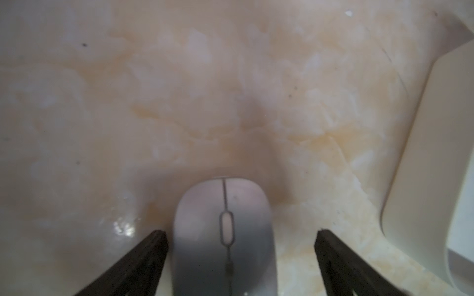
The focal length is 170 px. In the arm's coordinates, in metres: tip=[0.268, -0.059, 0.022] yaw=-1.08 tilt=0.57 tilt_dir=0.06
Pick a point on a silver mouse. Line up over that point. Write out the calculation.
Silver mouse: at (223, 231)
Spot straight below the gripper: (238, 239)
Offset right in the picture: about -0.011 m
Offset up in the picture: about 0.009 m
Picture right, in the arm's axes = (cos(yaw), sin(yaw)) = (cos(-1.08), sin(-1.08)) = (0.471, -0.882)
Picture up, in the arm's axes = (-sin(yaw), cos(yaw)) = (0.882, 0.471)
Move = offset right * picture right + offset up * picture up = -0.011 * (0.471, -0.882) + 0.009 * (0.882, 0.471) = (0.003, 0.014) m
New position = tip + move = (0.268, -0.059) + (0.003, 0.014) = (0.271, -0.045) m
Distance to move = sqrt(0.003^2 + 0.014^2) = 0.014 m
Lined up to begin with (within 0.02 m)? 0.014 < 0.02, so yes
